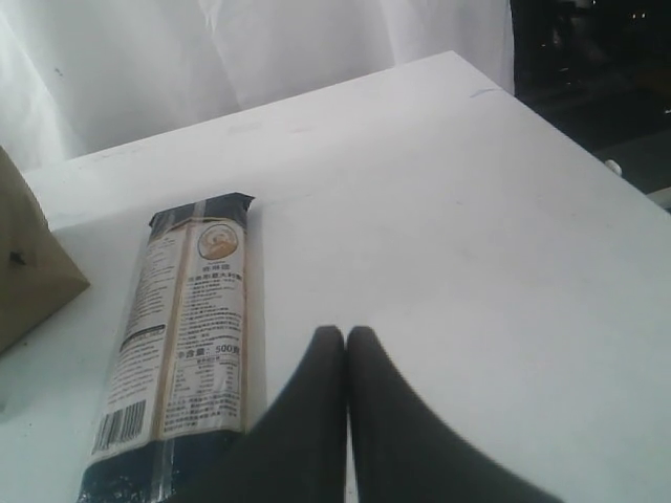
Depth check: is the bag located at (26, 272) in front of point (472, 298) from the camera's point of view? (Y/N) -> N
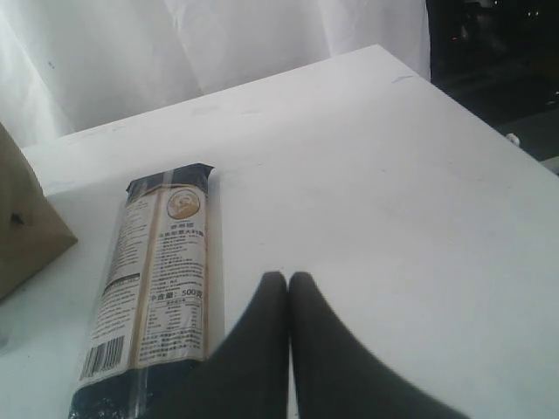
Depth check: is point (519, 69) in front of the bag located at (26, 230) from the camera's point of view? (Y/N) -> N
